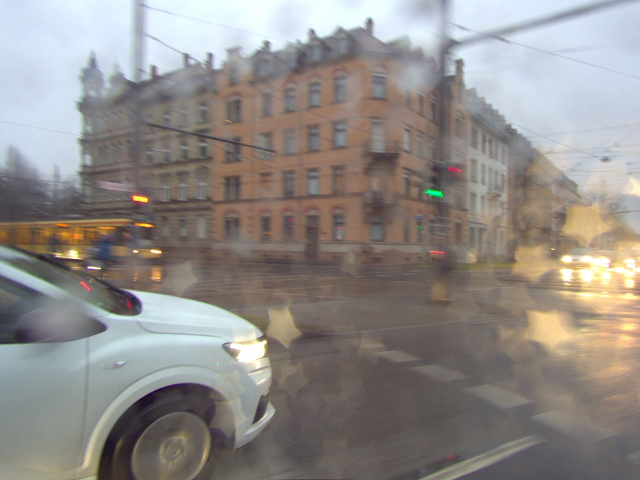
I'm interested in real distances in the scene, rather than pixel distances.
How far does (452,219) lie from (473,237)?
692 cm

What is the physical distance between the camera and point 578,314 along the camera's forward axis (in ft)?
26.4

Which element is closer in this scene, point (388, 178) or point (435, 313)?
point (435, 313)

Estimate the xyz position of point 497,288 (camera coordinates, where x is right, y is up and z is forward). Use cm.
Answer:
(537, -142, 1202)

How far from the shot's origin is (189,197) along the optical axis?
126 ft

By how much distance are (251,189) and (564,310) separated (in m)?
29.0

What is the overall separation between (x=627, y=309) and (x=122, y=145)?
155ft

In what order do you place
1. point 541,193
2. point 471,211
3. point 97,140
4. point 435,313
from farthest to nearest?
point 97,140 > point 471,211 > point 541,193 > point 435,313

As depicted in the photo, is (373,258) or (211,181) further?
(211,181)

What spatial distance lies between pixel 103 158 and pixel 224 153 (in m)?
19.2

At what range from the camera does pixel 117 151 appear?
44872 millimetres

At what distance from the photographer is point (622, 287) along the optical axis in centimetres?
1346

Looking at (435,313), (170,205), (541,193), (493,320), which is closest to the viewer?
(493,320)

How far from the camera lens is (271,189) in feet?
110

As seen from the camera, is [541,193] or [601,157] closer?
[601,157]

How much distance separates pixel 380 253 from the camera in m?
29.7

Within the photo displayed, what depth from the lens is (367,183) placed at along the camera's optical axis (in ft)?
96.9

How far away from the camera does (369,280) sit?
97.0 feet

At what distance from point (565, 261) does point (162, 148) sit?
34422mm

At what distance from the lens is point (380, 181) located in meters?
29.7

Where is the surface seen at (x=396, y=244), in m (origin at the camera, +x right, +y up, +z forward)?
(5.86, -0.31, 30.42)

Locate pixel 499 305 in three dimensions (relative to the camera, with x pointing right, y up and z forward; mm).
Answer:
(3875, -1351, 8537)

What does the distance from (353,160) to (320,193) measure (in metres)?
3.61
